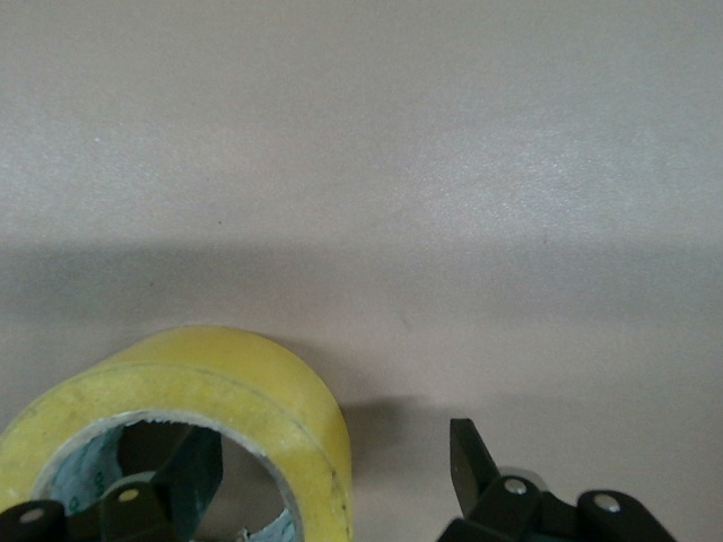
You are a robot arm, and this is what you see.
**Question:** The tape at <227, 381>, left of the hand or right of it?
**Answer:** Left

